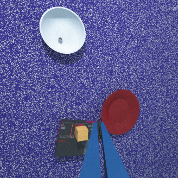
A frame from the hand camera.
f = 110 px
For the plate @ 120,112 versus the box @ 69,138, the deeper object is the plate.
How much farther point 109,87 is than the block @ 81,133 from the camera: 7.5 cm.
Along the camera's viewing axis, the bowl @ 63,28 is 28.7 cm out.
